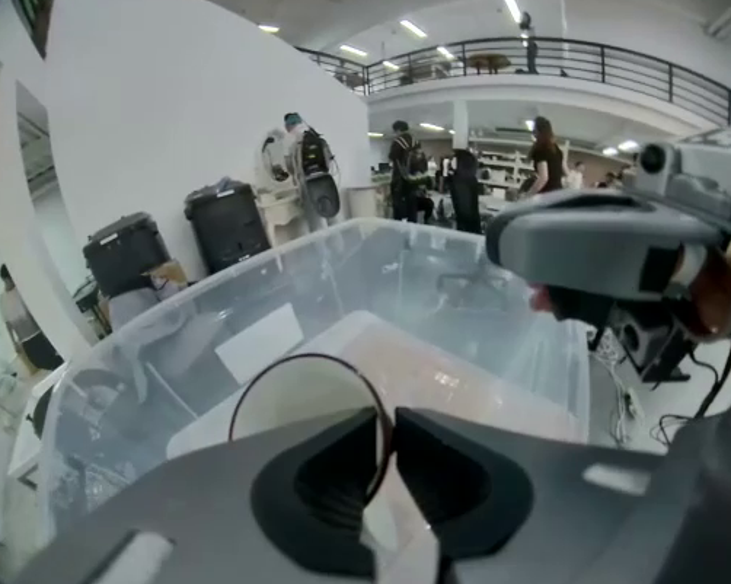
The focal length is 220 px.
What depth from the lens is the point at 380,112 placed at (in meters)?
4.849

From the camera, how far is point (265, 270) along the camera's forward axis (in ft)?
1.151

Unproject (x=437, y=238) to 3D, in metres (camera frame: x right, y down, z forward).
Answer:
(0.131, -0.100, 0.385)

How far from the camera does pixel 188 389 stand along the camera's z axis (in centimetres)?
28.0

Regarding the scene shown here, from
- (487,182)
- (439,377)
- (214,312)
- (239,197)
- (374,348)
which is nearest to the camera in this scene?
(214,312)

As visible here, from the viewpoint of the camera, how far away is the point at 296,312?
0.417 meters

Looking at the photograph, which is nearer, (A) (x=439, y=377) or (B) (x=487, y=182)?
(A) (x=439, y=377)

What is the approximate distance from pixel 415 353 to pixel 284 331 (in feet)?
0.997

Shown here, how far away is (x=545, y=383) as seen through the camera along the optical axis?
34.2 cm

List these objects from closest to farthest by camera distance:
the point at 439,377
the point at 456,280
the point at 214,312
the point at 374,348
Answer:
the point at 214,312 → the point at 456,280 → the point at 439,377 → the point at 374,348

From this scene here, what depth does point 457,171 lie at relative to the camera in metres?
1.230

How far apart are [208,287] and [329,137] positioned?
3.381 m

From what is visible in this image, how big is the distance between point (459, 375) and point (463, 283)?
0.211m

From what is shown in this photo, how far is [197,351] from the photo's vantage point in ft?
0.937

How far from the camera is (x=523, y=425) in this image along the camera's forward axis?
0.320 meters

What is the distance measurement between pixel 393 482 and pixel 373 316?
1.405 feet

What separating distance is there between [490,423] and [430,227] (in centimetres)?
39.5

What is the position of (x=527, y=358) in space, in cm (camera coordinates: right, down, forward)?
(31.4, 12.9, 35.1)

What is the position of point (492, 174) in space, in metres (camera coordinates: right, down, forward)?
(2.722, -2.596, 4.022)

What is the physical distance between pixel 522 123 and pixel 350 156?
195.27 inches

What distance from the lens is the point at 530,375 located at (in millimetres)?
358

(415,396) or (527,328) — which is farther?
(415,396)

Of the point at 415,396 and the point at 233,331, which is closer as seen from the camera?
the point at 233,331
